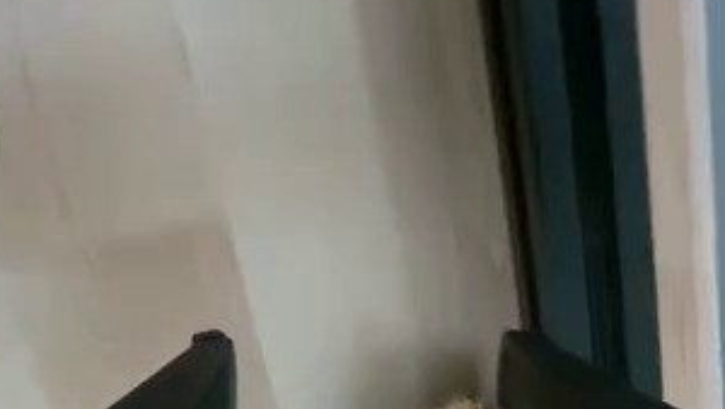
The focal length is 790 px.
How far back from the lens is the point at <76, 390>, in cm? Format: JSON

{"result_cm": 15.0}

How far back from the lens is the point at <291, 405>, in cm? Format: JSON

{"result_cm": 15.8}

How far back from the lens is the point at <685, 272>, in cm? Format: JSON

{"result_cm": 15.9}

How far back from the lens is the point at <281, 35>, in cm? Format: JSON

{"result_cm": 14.0}

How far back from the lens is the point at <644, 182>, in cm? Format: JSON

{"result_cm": 13.6}

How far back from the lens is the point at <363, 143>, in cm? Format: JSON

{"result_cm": 14.7}

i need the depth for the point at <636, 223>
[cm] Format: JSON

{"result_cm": 13.8}

